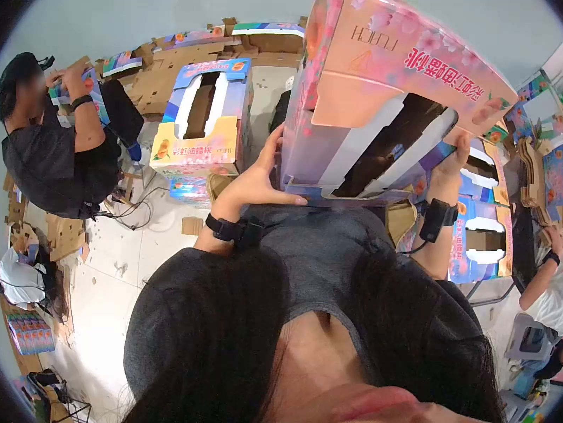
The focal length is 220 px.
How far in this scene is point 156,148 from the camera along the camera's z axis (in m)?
0.50

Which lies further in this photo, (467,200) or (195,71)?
(195,71)

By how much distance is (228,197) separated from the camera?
1.149 ft

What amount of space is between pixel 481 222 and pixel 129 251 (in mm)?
1500

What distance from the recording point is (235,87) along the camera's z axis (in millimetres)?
553

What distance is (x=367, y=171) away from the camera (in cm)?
43.9

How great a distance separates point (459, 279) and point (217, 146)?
73.5cm

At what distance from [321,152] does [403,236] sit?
0.35 meters

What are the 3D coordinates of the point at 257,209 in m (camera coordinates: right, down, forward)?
(-0.048, -0.004, 0.433)

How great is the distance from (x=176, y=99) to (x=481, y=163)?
1.20m

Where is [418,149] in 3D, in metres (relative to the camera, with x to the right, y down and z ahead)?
(0.189, -0.086, 0.246)

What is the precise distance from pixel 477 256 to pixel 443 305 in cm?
45.4

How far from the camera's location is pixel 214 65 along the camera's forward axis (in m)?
0.57

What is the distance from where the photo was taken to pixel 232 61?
57.3 centimetres

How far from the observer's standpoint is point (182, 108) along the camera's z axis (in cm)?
53.7

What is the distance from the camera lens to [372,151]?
16.10 inches

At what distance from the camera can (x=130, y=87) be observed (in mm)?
1148

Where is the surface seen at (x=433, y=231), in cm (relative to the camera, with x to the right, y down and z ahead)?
(24.0, 3.3, 28.0)

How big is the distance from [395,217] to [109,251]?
1.33 meters

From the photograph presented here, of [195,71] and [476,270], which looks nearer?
[476,270]
